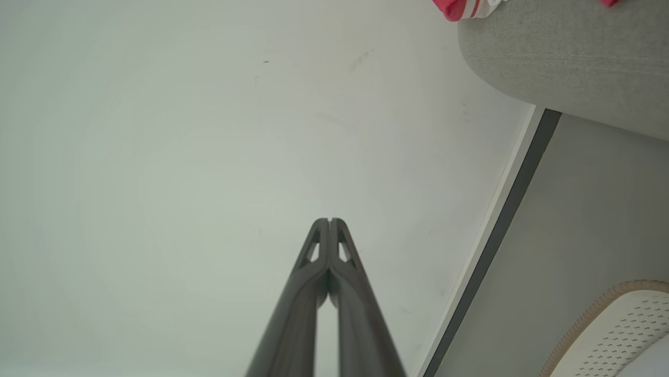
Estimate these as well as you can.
1. Could you work out the distance between the spot at 220,65 and the spot at 468,342, in centimetres? No need to be exact.
~94 centimetres.
2. At what distance from the camera does the spot at 111,296 appear, in centimetres? No need to be exact.
~68 centimetres.
3. How far away does the spot at 210,196 sit from the point where this was shot, in centimetres? No need to be exact.
~58 centimetres.
4. I want to know how far the spot at 568,318 is from the camera. Give it in centimetres. No need to be exact.
~48 centimetres.
5. I want to know how far the spot at 466,254 is from the camera. Give it in centimetres. No need to be exact.
~68 centimetres.
6. Please report the distance between the lens and the spot at 468,342. Give it in centimetres. No need to be exact.
~76 centimetres.
7. Is the spot at 220,65 nearer to the point the photo was taken from than the spot at 69,238? Answer yes or no.
Yes.
